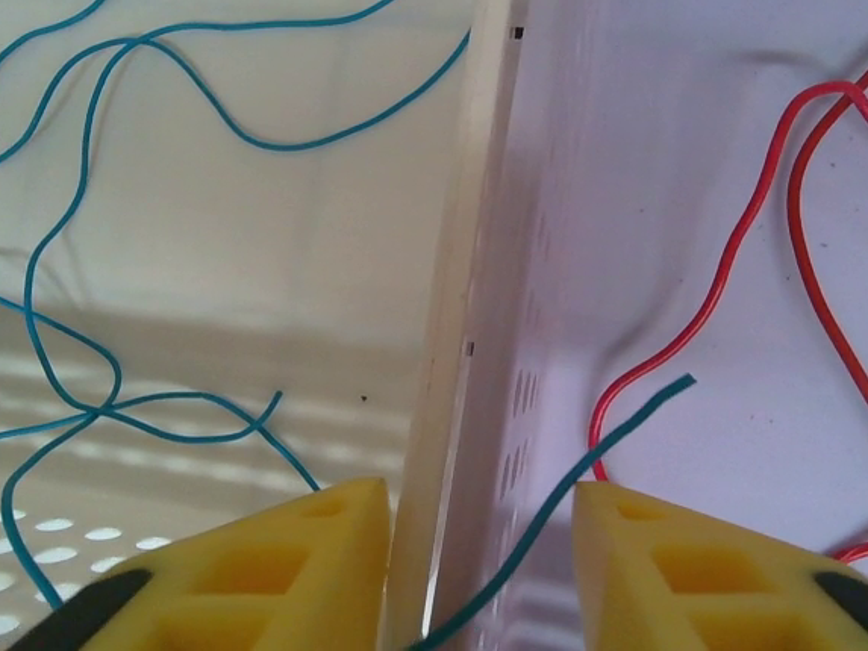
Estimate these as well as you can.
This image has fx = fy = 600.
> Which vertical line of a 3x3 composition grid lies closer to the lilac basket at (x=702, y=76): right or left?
right
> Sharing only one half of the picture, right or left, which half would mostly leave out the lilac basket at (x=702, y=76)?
left
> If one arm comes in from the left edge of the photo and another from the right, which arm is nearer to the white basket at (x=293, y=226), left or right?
left
